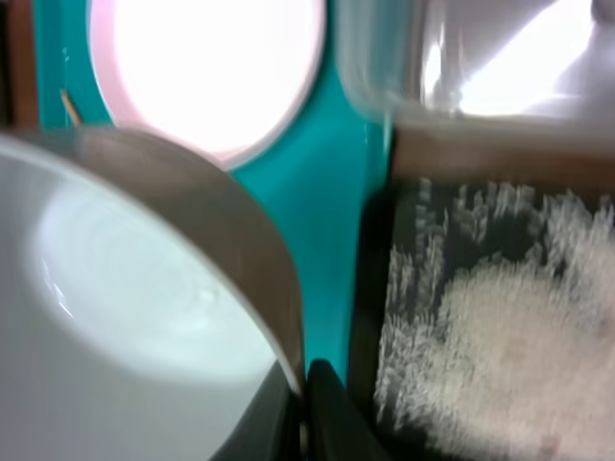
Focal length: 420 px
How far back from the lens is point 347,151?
25.7 centimetres

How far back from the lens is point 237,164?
27.3 centimetres

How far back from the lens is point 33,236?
13.4 centimetres

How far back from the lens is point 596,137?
20.5 centimetres

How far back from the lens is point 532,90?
21.2 centimetres

